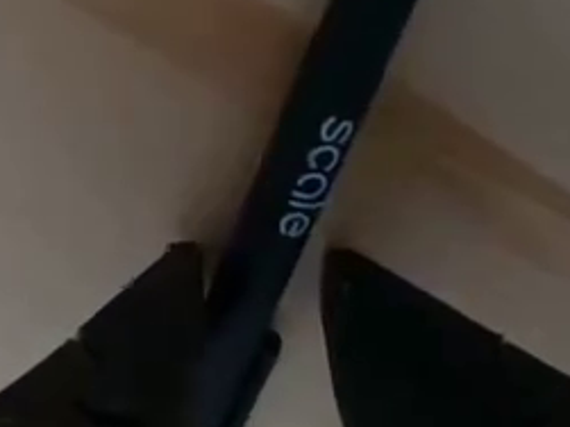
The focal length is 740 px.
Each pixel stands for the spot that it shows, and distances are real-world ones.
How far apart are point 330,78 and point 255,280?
3.2 centimetres

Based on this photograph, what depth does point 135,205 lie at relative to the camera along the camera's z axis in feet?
0.351

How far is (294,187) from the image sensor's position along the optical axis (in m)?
0.100

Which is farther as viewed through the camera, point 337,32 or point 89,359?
point 337,32

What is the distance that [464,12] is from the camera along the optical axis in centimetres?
9.2

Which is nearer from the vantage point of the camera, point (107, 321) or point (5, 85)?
point (107, 321)

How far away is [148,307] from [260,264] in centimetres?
2.7

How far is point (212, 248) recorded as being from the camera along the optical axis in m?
0.110

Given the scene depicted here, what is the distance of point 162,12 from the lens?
0.093 metres

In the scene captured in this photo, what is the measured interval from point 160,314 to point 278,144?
30mm

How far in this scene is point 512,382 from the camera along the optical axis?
6.9 centimetres

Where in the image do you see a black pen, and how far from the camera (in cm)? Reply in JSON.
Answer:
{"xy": [355, 105], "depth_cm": 9.5}

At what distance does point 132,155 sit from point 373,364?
0.143 ft

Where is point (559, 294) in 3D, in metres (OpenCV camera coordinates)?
(0.039, 0.011, 0.112)

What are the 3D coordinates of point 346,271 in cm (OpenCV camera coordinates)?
(0.8, 0.7, 9.8)

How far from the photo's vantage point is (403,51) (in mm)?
95

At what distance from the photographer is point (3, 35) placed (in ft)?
0.312
